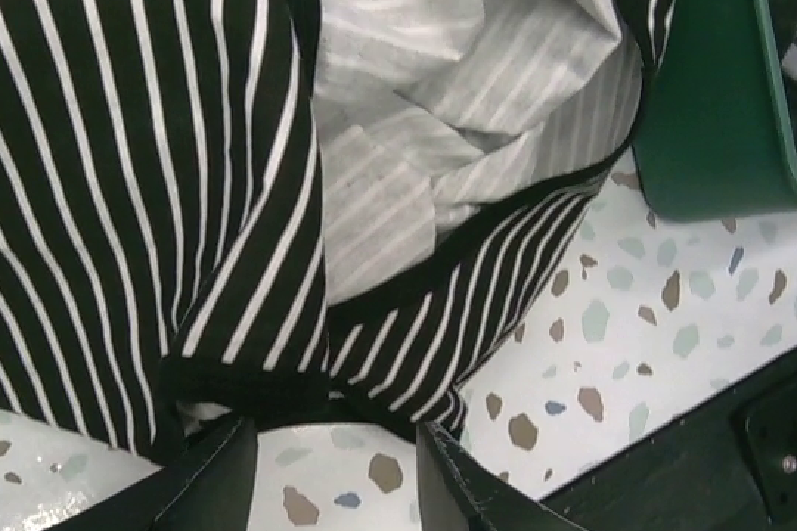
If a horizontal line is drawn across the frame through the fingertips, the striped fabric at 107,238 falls above it.
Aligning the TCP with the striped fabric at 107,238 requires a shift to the left.
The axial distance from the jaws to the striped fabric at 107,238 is 42 millimeters.
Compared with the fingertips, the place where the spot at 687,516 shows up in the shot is lower.
